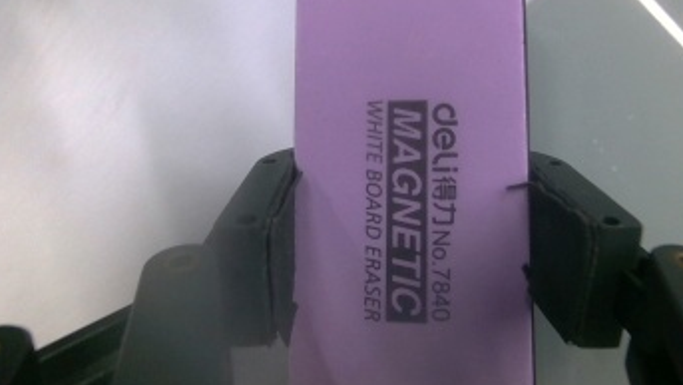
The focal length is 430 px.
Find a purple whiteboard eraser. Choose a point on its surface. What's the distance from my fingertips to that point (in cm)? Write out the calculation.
Where the fingertips would meet: at (401, 180), depth ≈ 11.2 cm
Purple whiteboard eraser: at (413, 320), depth ≈ 7.6 cm
Forward = object depth - fingertip depth = 7.6 - 11.2 = -3.6 cm
Right of the fingertips ≈ -0.1 cm
Down from the fingertips ≈ 2.2 cm
Total distance = √(forward² + right² + down²) = √((-3.6)² + (-0.1)² + 2.2²) = 4.2 cm
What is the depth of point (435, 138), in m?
0.08
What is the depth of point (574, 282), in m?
0.07
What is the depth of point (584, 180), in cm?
7.8
